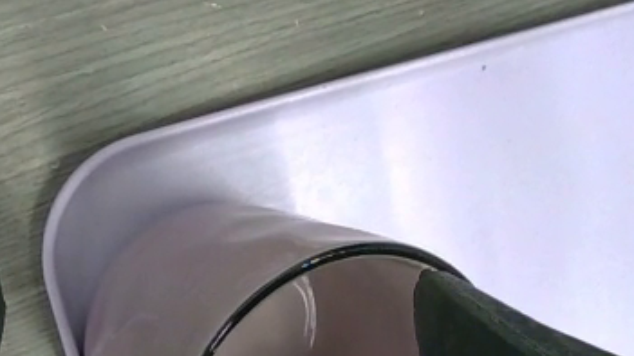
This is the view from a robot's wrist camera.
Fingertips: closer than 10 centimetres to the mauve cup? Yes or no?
yes

